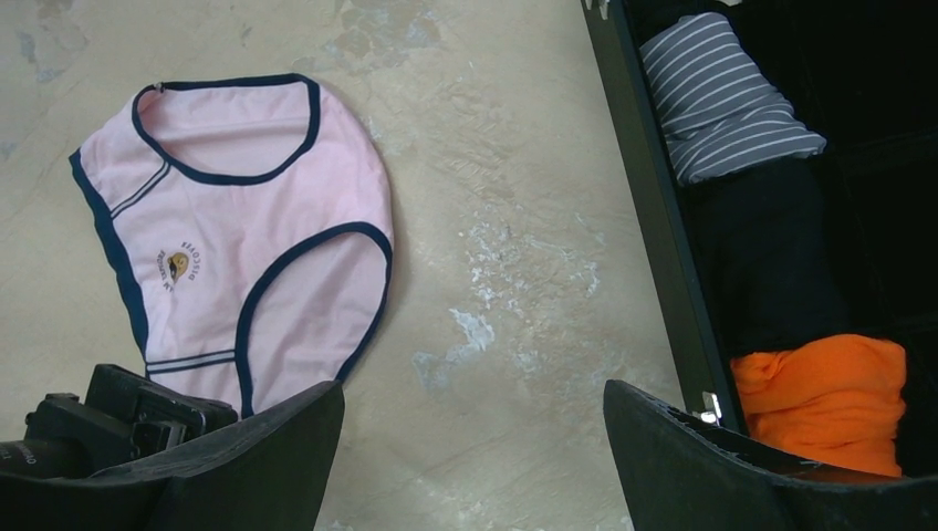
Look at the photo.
1. To grab the orange cloth located at (819, 389), should the gripper move toward the right or left side of the image?
Right.
2. Suppose the picture is shown in a mirror. Does the dark cloth located at (753, 210) then appear on the right?
No.
